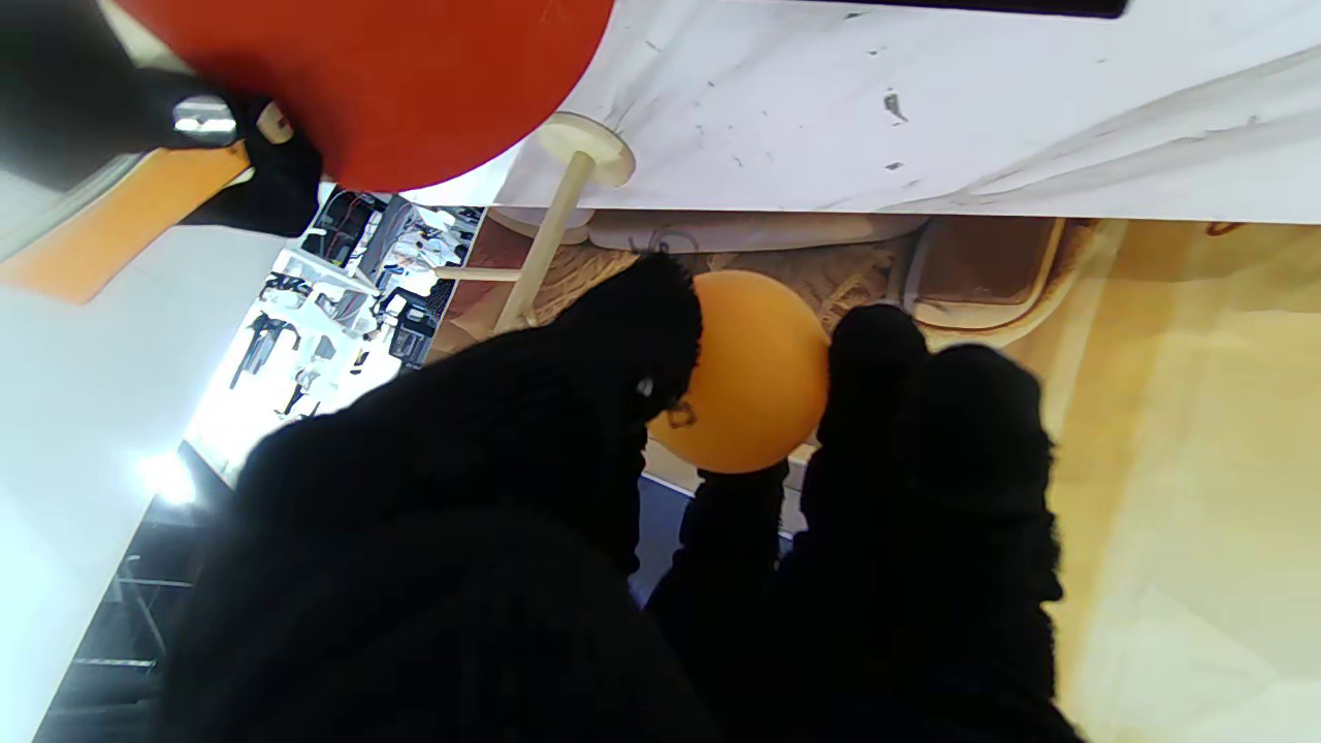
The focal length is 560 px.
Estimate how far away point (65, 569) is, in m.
0.899
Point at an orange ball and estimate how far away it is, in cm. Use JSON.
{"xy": [745, 416], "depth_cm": 10.7}
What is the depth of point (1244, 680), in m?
0.301
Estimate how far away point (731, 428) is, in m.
0.108
